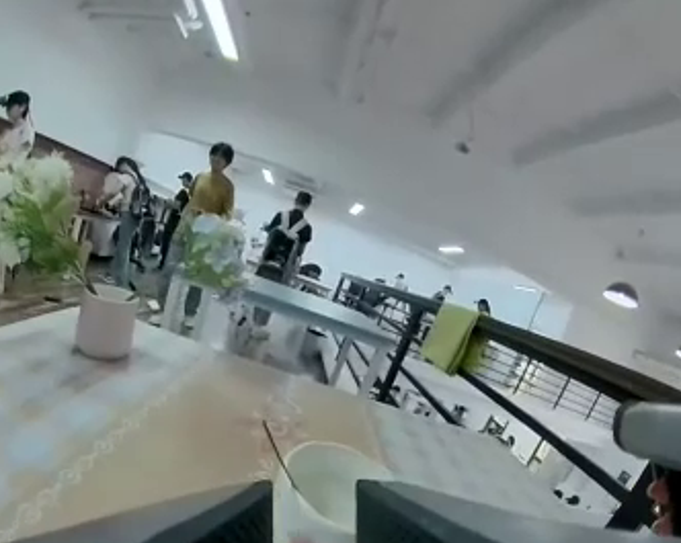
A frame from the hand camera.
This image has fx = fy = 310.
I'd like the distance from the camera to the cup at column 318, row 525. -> Looks like 0.15 m.
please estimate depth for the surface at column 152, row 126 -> Looks like 3.90 m.
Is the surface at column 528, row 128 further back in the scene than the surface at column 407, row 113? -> No.
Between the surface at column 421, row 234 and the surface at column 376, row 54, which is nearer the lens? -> The surface at column 376, row 54 is nearer the lens.
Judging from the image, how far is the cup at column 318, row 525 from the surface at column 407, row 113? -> Around 4.59 m.
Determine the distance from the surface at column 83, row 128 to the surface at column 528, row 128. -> That's roughly 5.13 m.
